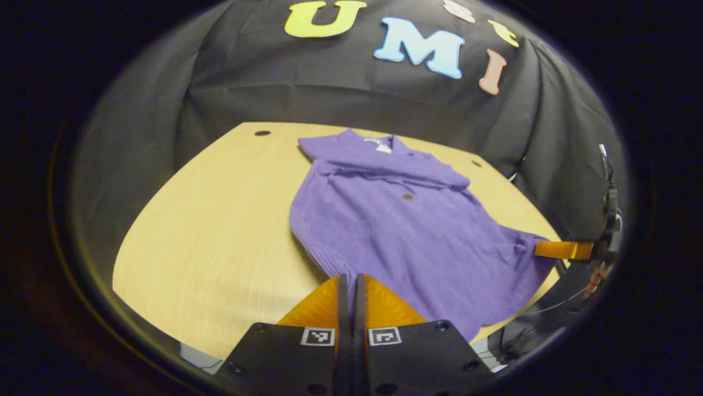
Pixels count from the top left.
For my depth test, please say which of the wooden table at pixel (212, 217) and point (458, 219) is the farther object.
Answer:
My answer is point (458, 219).
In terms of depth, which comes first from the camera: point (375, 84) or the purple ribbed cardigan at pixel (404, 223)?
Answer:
Looks like the purple ribbed cardigan at pixel (404, 223).
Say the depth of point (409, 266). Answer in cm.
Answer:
It's roughly 23.8 cm from the lens.
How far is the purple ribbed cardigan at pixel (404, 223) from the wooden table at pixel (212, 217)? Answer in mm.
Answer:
My estimate is 344 mm.
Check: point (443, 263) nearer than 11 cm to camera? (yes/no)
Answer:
No
